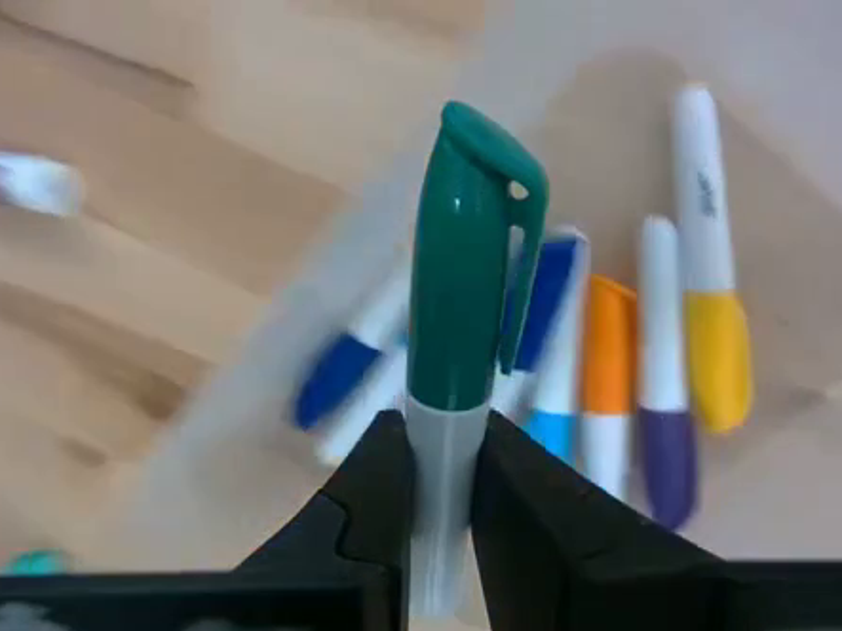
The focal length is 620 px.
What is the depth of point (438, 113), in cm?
17.7
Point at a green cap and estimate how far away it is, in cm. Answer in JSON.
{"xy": [483, 196], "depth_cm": 7.6}
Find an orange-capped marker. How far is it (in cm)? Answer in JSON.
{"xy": [607, 428], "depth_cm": 17.1}
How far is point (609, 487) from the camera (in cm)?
17.4
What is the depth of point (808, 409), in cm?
16.6
